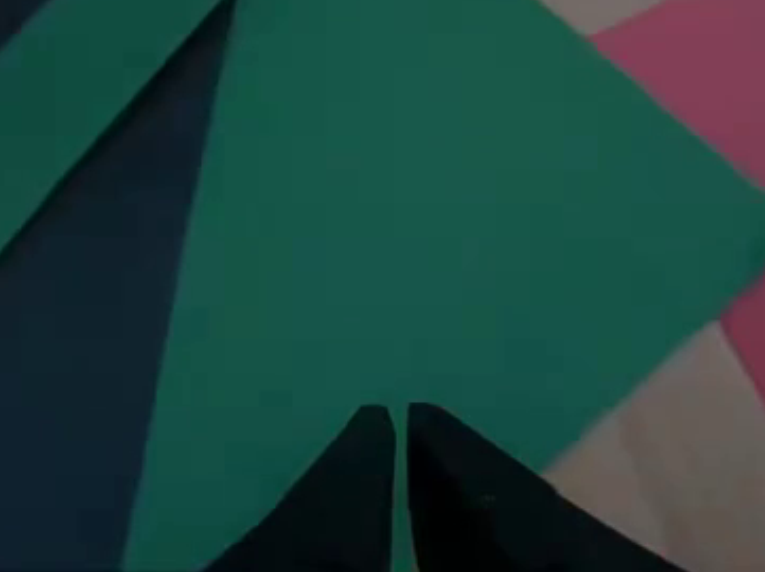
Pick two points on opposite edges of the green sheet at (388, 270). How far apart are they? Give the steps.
Actual size ≈ 10.3 cm
Endpoints: (190, 231), (693, 332)
Size in pixels = √((693 - 190)² + (332 - 231)²) = 513 px
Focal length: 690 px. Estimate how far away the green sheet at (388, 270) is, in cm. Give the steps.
Distance from the camera = focal length × actual size / size in pixels = 690 × 10.3 / 513 = 13.9 cm
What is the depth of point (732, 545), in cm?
12.0
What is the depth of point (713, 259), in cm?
13.0
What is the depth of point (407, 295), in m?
0.139
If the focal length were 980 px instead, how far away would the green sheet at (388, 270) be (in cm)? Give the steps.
Distance from the camera = focal length × actual size / size in pixels = 980 × 10.3 / 513 = 19.7 cm
